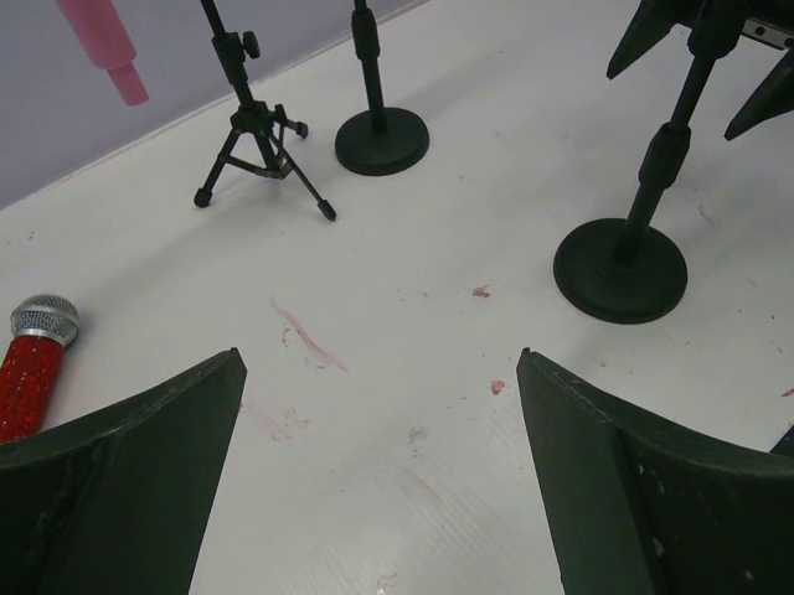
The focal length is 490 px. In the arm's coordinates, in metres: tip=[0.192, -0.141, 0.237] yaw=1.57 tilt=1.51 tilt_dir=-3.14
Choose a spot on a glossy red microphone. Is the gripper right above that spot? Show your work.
Glossy red microphone: pixel (45, 322)
Where the gripper would land: (427, 527)
Gap right in the image ≈ -0.322 m
Gap up in the image ≈ 0.162 m
Image right, in the arm's axes = (cos(yaw), sin(yaw)) = (cos(1.57), sin(1.57)) = (0.001, 1.000)
Image up, in the arm's axes = (-sin(yaw), cos(yaw)) = (-1.000, 0.001)
Move = gap right * image right + gap up * image up = -0.322 * (0.001, 1.000) + 0.162 * (-1.000, 0.001) = (-0.162, -0.322) m
Goal = tip + move = (0.192, -0.141) + (-0.162, -0.322) = (0.030, -0.463) m
Length of the move = sqrt((-0.162)^2 + (-0.322)^2) = 0.360 m
Lined up (within 0.02 m)? 0.360 >= 0.02, so no
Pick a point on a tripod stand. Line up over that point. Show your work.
Tripod stand: pixel (252, 118)
Where the gripper would land: (427, 527)
Gap right in the image ≈ -0.149 m
Gap up in the image ≈ 0.350 m
Image right, in the arm's axes = (cos(yaw), sin(yaw)) = (cos(1.57), sin(1.57)) = (0.001, 1.000)
Image up, in the arm's axes = (-sin(yaw), cos(yaw)) = (-1.000, 0.001)
Move = gap right * image right + gap up * image up = -0.149 * (0.001, 1.000) + 0.350 * (-1.000, 0.001) = (-0.350, -0.149) m
Goal = tip + move = (0.192, -0.141) + (-0.350, -0.149) = (-0.158, -0.290) m
Length of the move = sqrt((-0.350)^2 + (-0.149)^2) = 0.380 m
Lined up before the move (within 0.02 m)? 0.380 >= 0.02, so no
